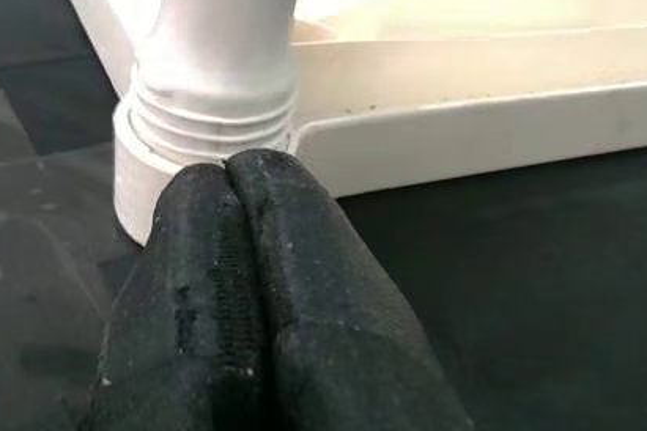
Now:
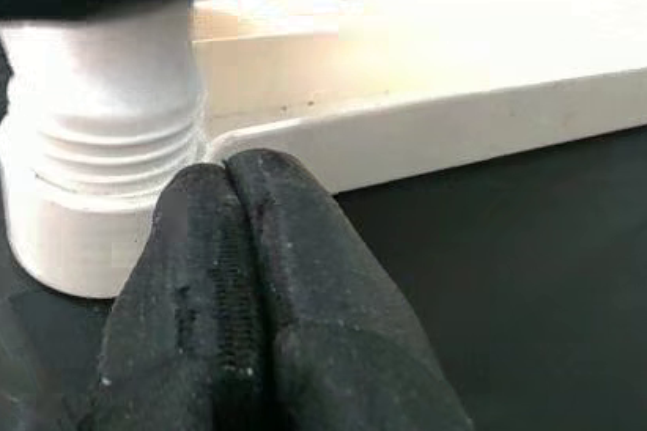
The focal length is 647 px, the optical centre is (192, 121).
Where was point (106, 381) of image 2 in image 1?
on the gripper
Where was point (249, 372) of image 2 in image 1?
on the gripper
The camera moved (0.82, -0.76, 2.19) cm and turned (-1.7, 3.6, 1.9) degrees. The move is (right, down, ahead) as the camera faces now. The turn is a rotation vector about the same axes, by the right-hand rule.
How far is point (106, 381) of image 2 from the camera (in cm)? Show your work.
Same point in image 1: it moves with the camera, so can't triangulate
Depth by eye ≈ 6.2 cm
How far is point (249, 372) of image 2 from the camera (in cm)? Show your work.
Same point in image 1: it moves with the camera, so can't triangulate
Depth by eye ≈ 5.9 cm
